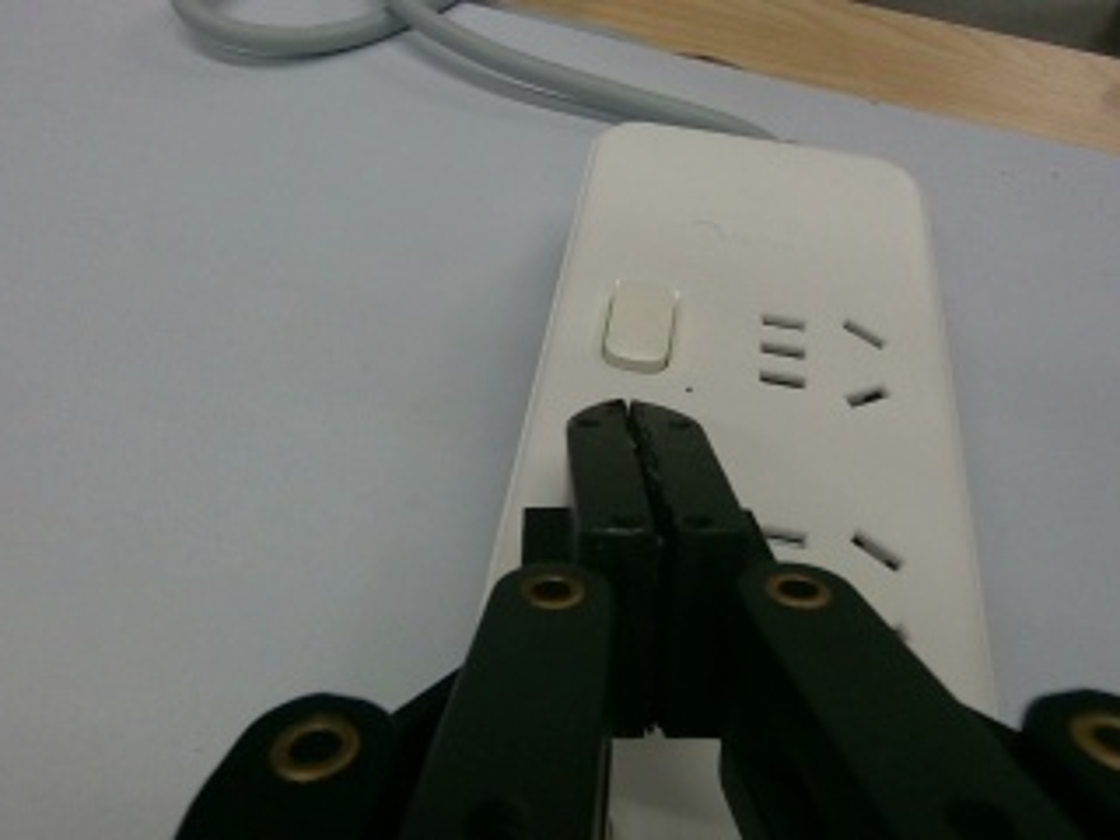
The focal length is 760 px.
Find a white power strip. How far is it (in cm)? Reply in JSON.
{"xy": [747, 313], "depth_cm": 13.5}
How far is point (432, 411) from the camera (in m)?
0.153
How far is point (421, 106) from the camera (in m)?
0.209
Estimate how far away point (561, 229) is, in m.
0.185
